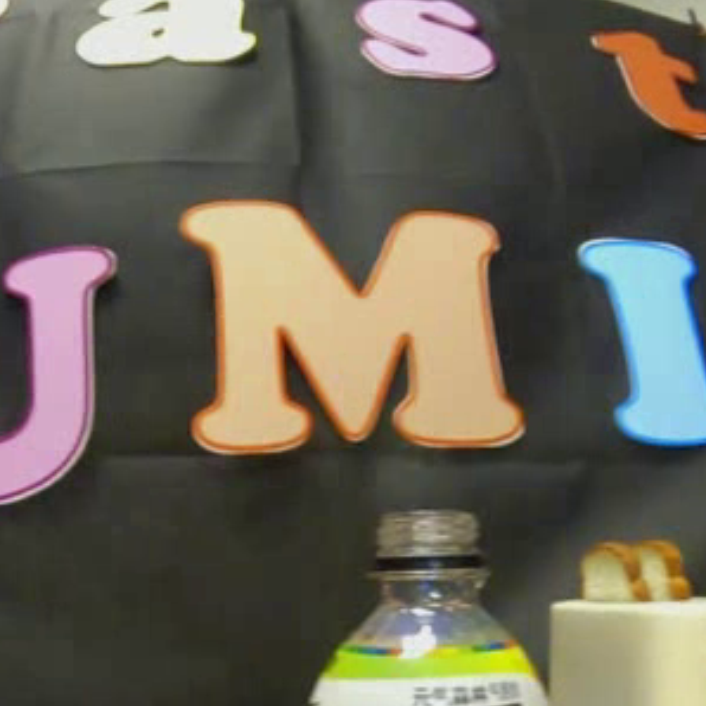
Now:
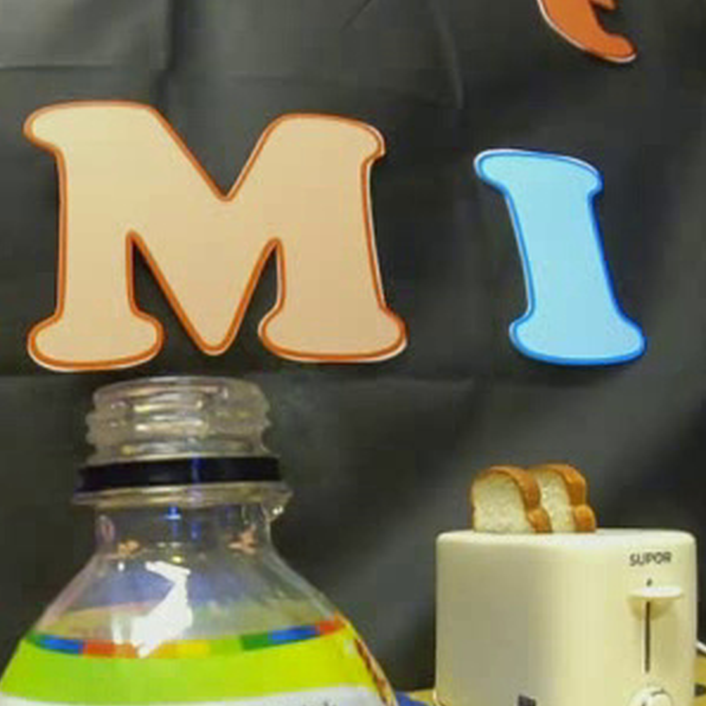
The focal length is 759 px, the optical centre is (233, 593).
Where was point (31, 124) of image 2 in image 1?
[186, 221]
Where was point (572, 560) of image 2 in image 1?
[667, 624]
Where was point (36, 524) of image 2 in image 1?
[193, 589]
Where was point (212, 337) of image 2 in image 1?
[353, 425]
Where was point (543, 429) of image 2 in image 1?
[647, 506]
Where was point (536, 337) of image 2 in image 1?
[640, 420]
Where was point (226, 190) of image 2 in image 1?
[361, 287]
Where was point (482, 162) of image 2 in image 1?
[585, 252]
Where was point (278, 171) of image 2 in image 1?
[406, 268]
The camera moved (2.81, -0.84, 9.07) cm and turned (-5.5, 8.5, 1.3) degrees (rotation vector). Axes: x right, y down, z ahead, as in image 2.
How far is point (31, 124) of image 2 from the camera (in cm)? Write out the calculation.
In image 1: (186, 221)
Lens distortion: too large to triangulate
Estimated depth ≈ 62.1 cm
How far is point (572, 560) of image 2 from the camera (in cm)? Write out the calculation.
In image 1: (667, 624)
Lens distortion: too large to triangulate
Estimated depth ≈ 46.5 cm
